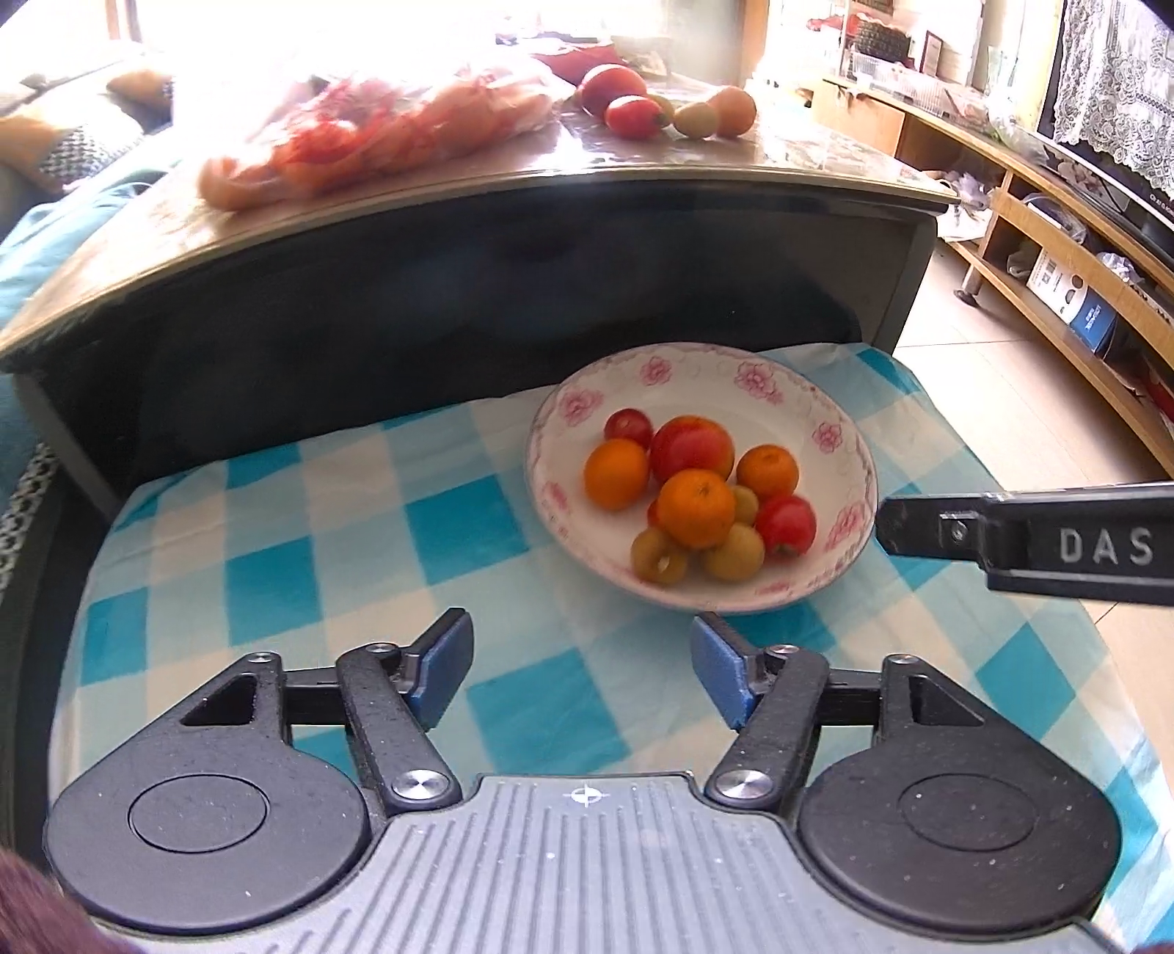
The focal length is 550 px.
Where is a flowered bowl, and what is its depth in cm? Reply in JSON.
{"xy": [844, 441], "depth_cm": 28.1}
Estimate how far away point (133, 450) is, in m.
0.28
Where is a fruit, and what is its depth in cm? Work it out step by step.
Pixel: (694, 484)
Edge pixels: (675, 543), (715, 472)
Span in pixels = √((715 - 675)² + (543 - 472)²) = 81 px
True span ≈ 3.4 cm
Distance = focal length · true span / span in pixels = 550 · 3.4 / 81 = 23.1 cm
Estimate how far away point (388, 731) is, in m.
0.07
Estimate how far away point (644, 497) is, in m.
0.28
